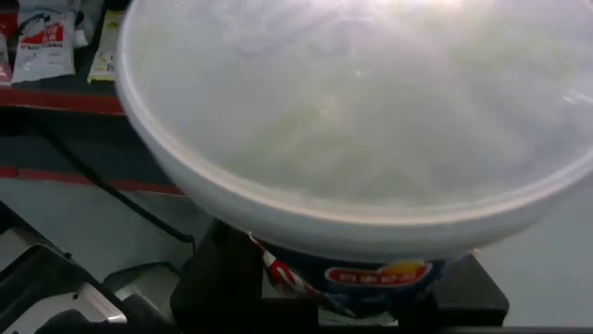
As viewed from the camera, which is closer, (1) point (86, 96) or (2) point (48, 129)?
(1) point (86, 96)

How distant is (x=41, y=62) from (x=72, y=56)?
6.2cm

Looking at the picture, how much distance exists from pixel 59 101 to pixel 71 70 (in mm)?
73

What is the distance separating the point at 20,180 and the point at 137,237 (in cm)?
51.9

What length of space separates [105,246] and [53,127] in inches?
18.13

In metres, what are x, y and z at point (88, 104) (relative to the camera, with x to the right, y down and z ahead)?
(-0.445, -0.137, 0.657)

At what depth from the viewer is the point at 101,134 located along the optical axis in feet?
3.459

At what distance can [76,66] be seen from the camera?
2.180ft

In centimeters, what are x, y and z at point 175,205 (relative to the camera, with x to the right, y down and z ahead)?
(-40.8, 13.0, 104.8)

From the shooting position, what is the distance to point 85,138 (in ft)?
3.450

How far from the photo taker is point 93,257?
102.2cm

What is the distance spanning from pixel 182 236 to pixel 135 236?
0.171m

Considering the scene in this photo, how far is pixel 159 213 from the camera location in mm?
1041

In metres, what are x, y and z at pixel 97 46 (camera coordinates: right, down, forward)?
(-0.442, -0.272, 0.684)

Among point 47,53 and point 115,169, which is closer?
point 47,53

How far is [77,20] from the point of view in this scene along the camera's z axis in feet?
2.211

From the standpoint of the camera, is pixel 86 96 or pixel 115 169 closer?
pixel 86 96

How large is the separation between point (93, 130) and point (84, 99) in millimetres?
481

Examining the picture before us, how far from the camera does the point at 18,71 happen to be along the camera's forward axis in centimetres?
65.5

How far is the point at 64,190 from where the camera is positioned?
1100 millimetres

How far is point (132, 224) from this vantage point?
1.049 m
